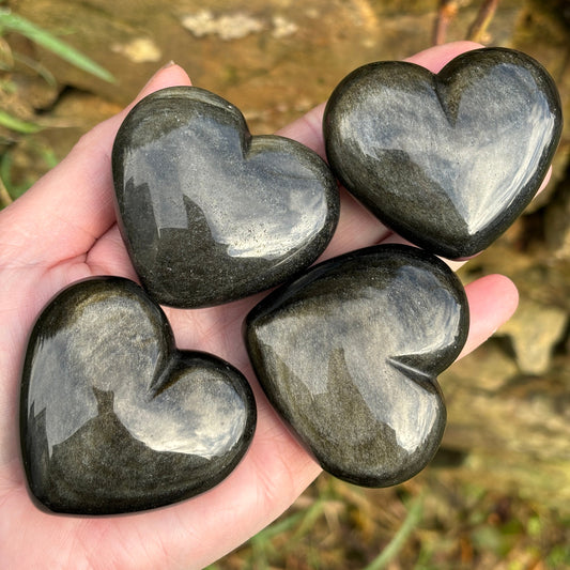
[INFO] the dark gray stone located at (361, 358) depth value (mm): 246
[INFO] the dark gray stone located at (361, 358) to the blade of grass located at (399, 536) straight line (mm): 122
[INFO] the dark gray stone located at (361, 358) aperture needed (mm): 58
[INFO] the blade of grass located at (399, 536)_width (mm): 4
